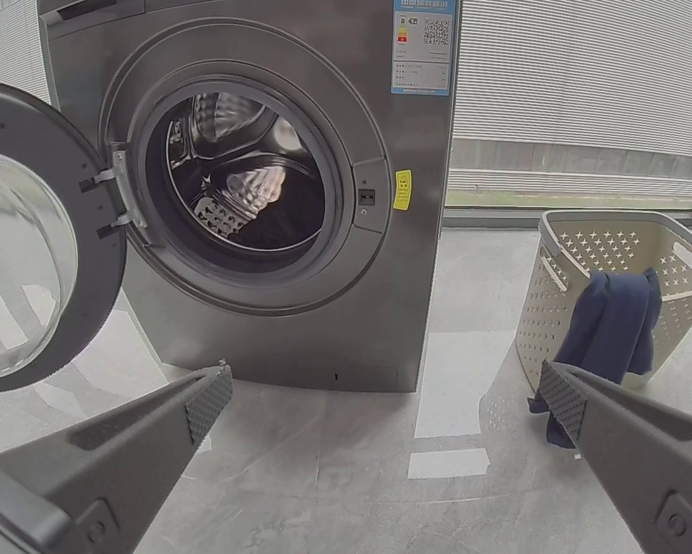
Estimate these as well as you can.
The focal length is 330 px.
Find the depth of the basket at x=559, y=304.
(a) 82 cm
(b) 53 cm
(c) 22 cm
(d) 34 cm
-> b
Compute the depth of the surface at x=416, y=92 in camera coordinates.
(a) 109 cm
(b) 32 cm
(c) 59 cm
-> b
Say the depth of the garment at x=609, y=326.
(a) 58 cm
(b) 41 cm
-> b
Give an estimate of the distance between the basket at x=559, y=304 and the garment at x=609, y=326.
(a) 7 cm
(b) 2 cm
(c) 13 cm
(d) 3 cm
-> c
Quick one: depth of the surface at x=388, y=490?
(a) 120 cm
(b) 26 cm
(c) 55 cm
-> c
